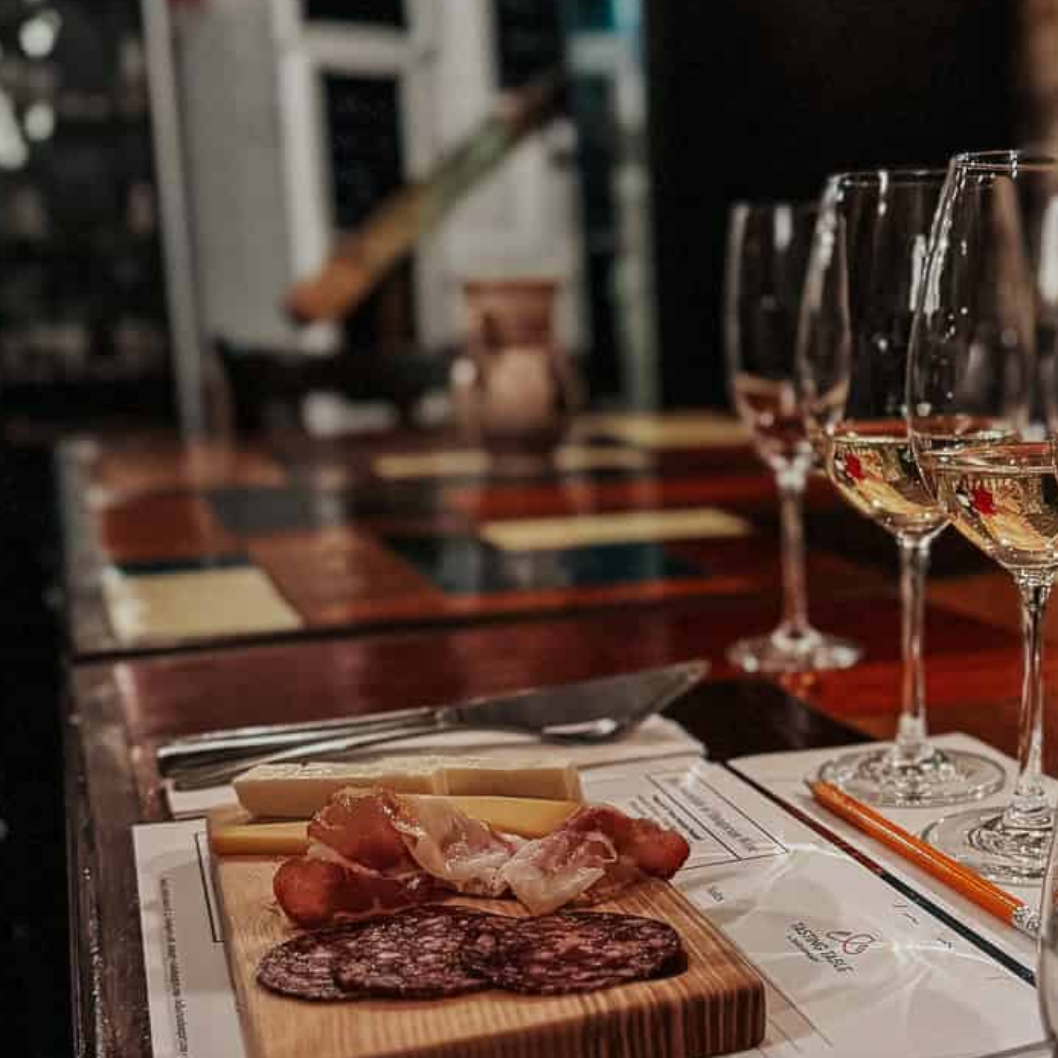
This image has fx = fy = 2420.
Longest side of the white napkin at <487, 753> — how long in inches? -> about 7.2 inches
